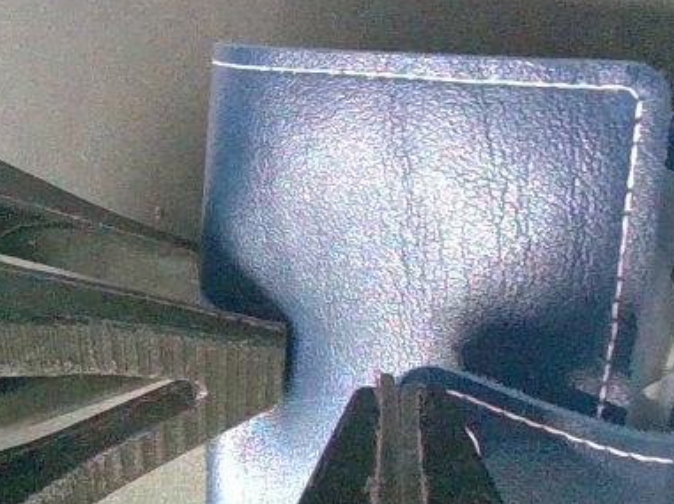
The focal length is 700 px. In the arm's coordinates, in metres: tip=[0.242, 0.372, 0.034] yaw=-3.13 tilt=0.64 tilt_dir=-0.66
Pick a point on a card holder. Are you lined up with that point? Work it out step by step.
Card holder: at (421, 206)
Going straight down, the gripper lands at: (480, 363)
Error right in the picture ≈ -0.001 m
Error up in the picture ≈ 0.029 m
Picture right, in the arm's axes = (cos(yaw), sin(yaw)) = (cos(-3.13), sin(-3.13)) = (-1.000, -0.012)
Picture up, in the arm's axes = (-sin(yaw), cos(yaw)) = (0.012, -1.000)
Move = error right · picture right + error up · picture up = -0.001 · (-1.000, -0.012) + 0.029 · (0.012, -1.000) = (0.001, -0.029) m
Goal = tip + move = (0.242, 0.372) + (0.001, -0.029) = (0.243, 0.343) m
Length of the move = √(0.001² + (-0.029)²) = 0.029 m
Lined up (within 0.02 m)? 0.029 ≥ 0.02, so no
